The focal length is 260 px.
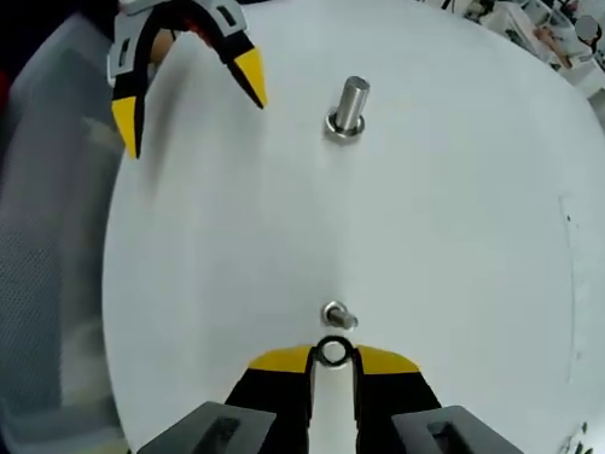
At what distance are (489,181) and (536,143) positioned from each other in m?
0.175

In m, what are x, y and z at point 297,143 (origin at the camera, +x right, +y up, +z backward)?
(-0.005, 0.076, -0.225)

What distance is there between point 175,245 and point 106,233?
0.283 feet

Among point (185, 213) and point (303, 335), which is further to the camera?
point (185, 213)

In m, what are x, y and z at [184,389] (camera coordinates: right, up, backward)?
(-0.103, -0.134, -0.167)

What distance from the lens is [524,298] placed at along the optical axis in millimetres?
195

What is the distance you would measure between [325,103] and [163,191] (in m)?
0.178

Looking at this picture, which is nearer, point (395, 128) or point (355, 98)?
point (355, 98)

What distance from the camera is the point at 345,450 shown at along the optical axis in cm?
15.6

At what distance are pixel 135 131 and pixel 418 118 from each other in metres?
0.270

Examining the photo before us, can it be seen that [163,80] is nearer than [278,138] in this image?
No

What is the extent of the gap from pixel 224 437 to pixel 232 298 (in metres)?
0.144

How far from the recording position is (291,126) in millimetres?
230

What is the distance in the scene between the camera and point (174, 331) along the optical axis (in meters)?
0.180

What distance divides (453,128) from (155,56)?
411 mm

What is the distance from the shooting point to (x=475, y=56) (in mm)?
297

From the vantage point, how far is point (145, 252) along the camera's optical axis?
0.195 metres

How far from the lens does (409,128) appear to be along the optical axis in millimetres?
237

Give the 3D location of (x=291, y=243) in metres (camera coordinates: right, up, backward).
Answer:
(-0.009, -0.013, -0.202)

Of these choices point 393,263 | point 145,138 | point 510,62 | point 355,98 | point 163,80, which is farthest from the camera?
point 510,62

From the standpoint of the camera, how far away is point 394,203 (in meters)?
0.214

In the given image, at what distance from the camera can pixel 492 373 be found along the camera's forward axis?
175mm

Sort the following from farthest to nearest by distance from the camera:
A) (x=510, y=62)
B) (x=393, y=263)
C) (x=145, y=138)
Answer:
1. (x=510, y=62)
2. (x=145, y=138)
3. (x=393, y=263)
